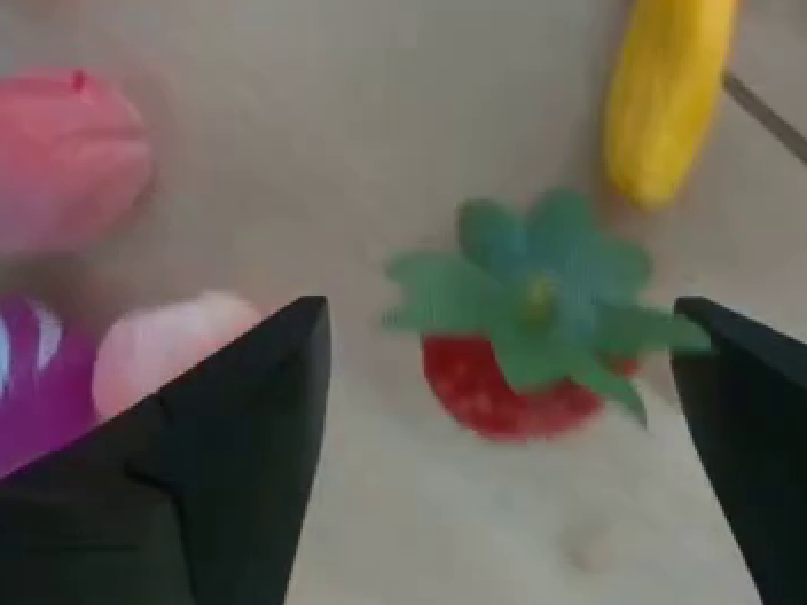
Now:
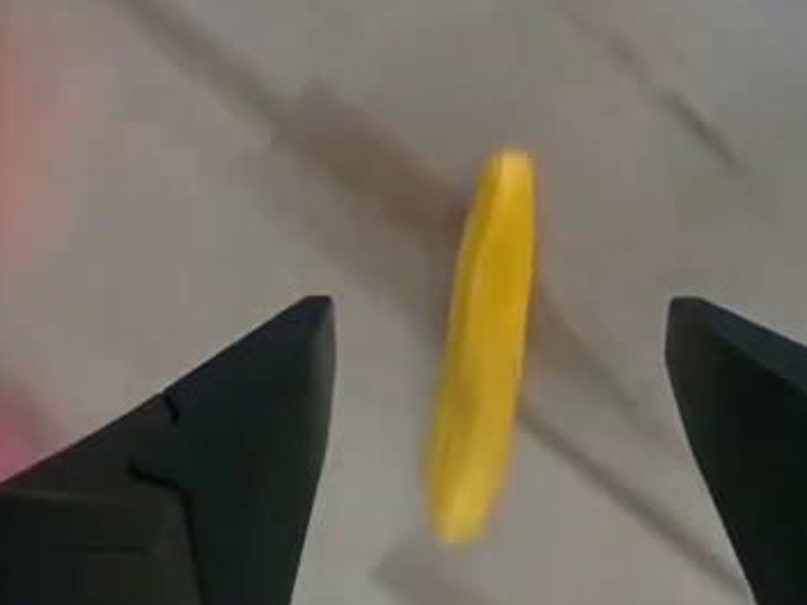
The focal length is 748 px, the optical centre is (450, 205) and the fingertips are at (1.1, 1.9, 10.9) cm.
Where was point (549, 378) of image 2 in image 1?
[762, 32]
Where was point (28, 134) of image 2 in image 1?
out of view
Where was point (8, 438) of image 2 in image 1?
[121, 106]
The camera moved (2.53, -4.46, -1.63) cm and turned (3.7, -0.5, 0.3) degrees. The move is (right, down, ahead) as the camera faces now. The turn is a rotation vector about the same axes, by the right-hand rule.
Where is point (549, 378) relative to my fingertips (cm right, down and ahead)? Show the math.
Match in image 1: (762, 32)
Lens distortion: small
With the camera's turn undone = (762, 32) rotated by (-3.7, 0.5, -0.3) degrees = (765, 80)
Shift in y = 80 - 378 = -298 px
Pixels from centre = 80 - 205 = -125 px
Depth = (focal length · move down - pixels from centre · move ahead) / shift = (748 · (-4.46) - (-125) · (-1.63)) / (-298) = (-3336.08 - 203.75) / (-298) = -3539.83 / (-298) = 11.9 cm
Right of the camera = (x - centre x) · depth / focal length = (549 - 450) · 11.9 / 748 = 1.6 cm
Down from the camera = (y - centre y) · depth / focal length = (378 - 205) · 11.9 / 748 = 2.8 cm
Offset = (right, down, depth) - fingertips = (1.6, 2.8, 11.9) - (1.1, 1.9, 10.9) = (0.5, 0.9, 1.0) cm
Would closing now pinch that exact spot? maybe
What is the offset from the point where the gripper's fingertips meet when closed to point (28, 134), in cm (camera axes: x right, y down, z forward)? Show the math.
Match in image 1: out of view, so can't triangulate
Estimated depth ≈ 13.0 cm
Right of the camera = (x - centre x) · depth / focal length = (28 - 450) · 13.0 / 748 = -7.3 cm
Down from the camera = (y - centre y) · depth / focal length = (134 - 205) · 13.0 / 748 = -1.2 cm
Offset = (right, down, depth) - fingertips = (-7.3, -1.2, 13.0) - (1.1, 1.9, 10.9) = (-8.4, -3.1, 2.1) cm
Would closing now pinch that exact spot? no
